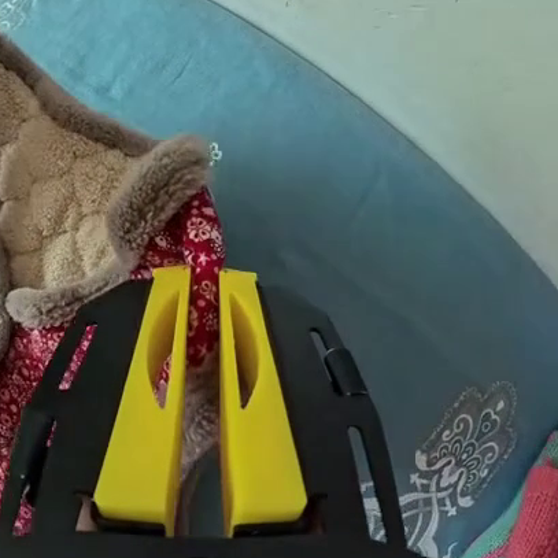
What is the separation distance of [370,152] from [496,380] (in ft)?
0.882

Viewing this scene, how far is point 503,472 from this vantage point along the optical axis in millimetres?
363

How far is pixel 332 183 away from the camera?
0.371m

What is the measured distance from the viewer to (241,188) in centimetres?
35.9

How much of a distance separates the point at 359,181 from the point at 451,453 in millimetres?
289

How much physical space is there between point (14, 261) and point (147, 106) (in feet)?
0.681

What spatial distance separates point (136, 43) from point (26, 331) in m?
0.333

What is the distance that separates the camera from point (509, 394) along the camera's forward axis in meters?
0.372

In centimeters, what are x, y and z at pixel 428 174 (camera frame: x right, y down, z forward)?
(16.0, -10.8, 38.7)

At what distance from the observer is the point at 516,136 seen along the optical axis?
29.8 cm

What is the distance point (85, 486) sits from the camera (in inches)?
2.18

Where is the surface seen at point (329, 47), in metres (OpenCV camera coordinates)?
(0.060, -0.234, 0.355)

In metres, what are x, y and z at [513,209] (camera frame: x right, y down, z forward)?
(0.248, -0.071, 0.366)

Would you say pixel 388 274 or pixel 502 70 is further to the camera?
pixel 388 274

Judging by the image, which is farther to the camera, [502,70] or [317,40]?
[317,40]

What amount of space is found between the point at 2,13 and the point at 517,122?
612 millimetres

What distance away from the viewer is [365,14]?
29.4 centimetres

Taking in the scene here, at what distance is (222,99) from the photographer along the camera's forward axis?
368 millimetres

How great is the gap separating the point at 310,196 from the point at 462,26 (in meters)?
0.203

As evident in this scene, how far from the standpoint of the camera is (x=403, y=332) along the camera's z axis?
0.363m
